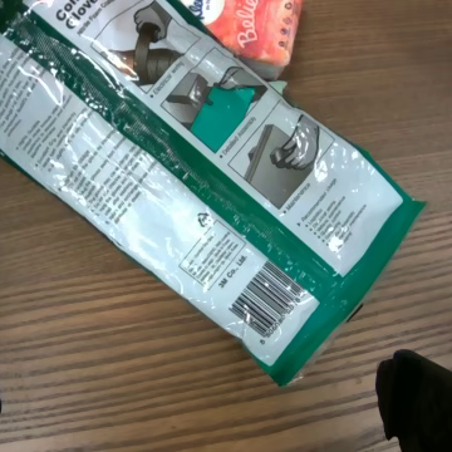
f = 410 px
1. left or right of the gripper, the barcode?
right
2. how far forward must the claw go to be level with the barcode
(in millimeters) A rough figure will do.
around 120 mm
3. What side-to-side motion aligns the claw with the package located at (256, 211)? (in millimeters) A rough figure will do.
right 35 mm
